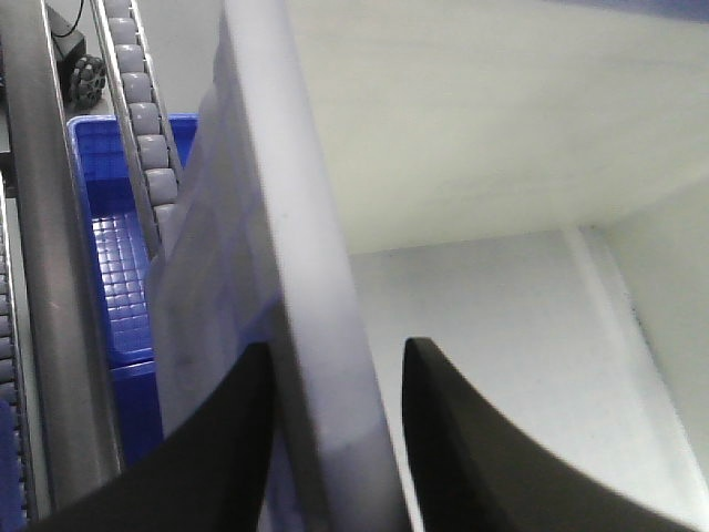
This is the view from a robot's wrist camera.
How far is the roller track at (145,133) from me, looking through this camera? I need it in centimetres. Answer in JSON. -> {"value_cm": 46.1}
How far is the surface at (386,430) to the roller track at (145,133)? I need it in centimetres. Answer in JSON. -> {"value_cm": 42.1}
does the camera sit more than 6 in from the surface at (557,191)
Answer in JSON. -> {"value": true}
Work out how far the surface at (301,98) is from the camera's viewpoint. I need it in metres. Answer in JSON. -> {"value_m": 0.119}
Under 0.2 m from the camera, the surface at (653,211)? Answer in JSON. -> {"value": false}
